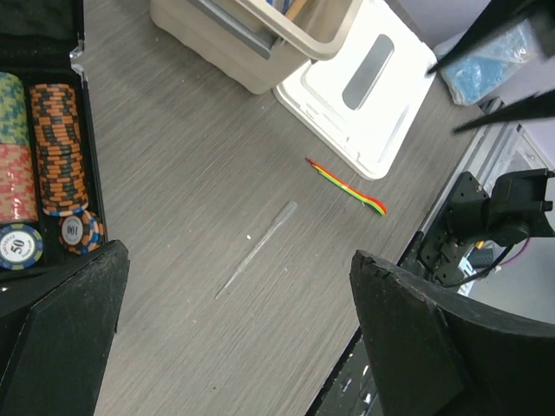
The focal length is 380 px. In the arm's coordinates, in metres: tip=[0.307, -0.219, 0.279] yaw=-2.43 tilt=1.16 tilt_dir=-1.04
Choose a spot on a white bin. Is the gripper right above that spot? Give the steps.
White bin: at (239, 34)
Spot straight below the gripper: (142, 284)
Offset right in the image ≈ 0.053 m
Offset up in the image ≈ 0.221 m
Image right, in the arm's axes = (cos(yaw), sin(yaw)) = (cos(-2.43), sin(-2.43)) = (-0.757, -0.653)
Image up, in the arm's axes = (-sin(yaw), cos(yaw)) = (0.653, -0.757)
Move = offset right × image right + offset up × image up = 0.053 × (-0.757, -0.653) + 0.221 × (0.653, -0.757) = (0.104, -0.202) m
New position = tip + move = (0.307, -0.219) + (0.104, -0.202) = (0.411, -0.421) m
Distance to move = √(0.104² + (-0.202)²) = 0.227 m
Lined up (within 0.02 m)? 0.227 ≥ 0.02, so no
